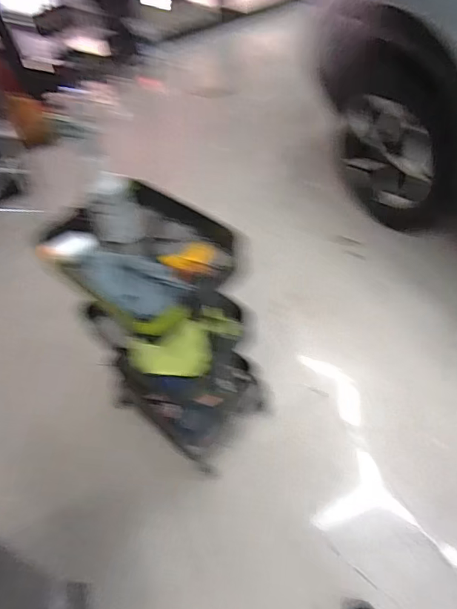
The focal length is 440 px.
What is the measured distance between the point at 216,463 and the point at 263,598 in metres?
0.40

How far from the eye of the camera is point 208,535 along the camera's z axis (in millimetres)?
1339

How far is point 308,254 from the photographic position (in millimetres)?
2141

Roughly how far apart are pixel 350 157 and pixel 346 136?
0.10 metres

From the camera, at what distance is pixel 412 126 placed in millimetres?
1685

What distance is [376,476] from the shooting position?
179.8cm

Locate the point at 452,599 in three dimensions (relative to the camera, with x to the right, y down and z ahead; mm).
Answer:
(623, 820, 1234)

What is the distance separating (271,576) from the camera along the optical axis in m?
1.27

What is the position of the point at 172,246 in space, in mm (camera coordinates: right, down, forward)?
(-145, -151, 1147)

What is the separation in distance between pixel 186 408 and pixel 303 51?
213.1 centimetres

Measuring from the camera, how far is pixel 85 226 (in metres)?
1.09

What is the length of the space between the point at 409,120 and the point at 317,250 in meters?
0.68

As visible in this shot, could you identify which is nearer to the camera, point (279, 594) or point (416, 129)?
point (279, 594)

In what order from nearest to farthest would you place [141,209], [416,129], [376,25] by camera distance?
[141,209] < [376,25] < [416,129]

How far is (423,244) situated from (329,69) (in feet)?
2.92

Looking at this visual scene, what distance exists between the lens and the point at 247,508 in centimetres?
138.3

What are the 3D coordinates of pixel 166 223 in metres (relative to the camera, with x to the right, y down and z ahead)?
(-0.156, -0.206, 1.124)

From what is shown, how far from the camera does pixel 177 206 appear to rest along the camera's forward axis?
1.10 m

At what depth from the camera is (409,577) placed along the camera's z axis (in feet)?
4.30

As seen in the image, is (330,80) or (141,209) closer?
(141,209)

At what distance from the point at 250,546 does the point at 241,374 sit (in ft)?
1.67

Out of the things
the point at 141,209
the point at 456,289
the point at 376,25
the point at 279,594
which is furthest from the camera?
the point at 456,289

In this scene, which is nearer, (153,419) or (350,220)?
(153,419)
